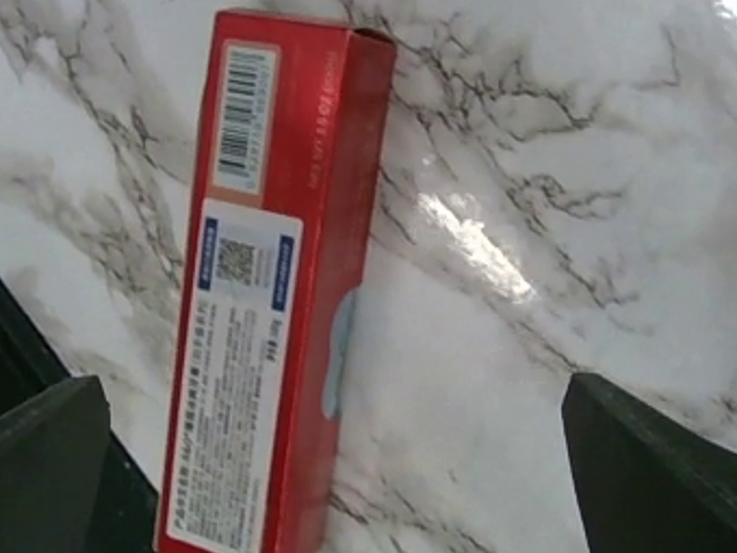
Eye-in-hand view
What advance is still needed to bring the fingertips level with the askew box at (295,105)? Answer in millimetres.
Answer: 122 mm
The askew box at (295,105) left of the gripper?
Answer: yes
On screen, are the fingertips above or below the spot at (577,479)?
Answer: above
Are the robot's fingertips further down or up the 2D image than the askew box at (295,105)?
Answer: down
